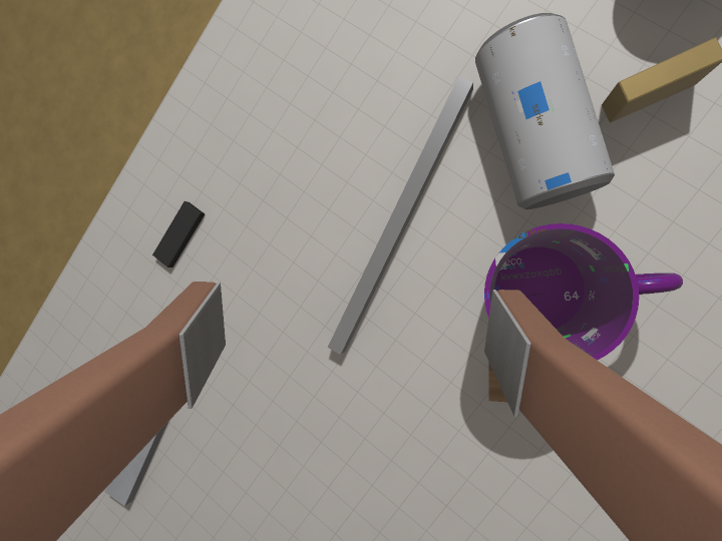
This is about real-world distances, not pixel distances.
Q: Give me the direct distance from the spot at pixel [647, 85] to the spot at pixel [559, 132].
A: 6.8cm
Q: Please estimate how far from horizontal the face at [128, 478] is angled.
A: 0°
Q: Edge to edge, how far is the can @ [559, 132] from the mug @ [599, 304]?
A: 2.1cm
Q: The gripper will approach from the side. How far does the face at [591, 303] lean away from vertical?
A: 6°
